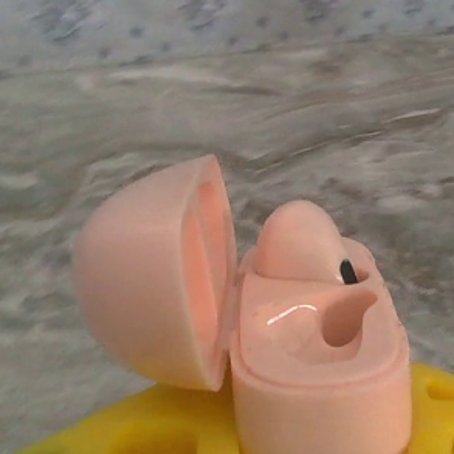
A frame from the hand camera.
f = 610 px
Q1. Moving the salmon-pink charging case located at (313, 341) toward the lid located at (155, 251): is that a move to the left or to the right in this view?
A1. Left

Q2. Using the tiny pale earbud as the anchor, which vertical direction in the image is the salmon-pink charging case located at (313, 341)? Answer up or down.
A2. Down

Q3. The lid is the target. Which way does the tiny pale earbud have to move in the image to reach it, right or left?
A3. Left

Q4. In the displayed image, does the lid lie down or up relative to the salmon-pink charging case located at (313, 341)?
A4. Up

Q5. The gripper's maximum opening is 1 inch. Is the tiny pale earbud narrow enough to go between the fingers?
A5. Yes

